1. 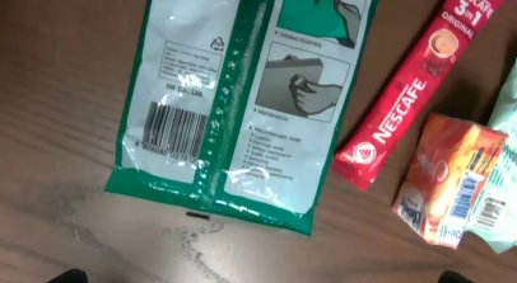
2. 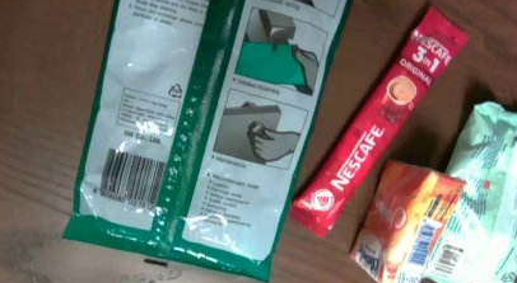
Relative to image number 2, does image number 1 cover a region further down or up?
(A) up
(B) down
B
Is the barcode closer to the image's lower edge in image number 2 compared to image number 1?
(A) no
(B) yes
B
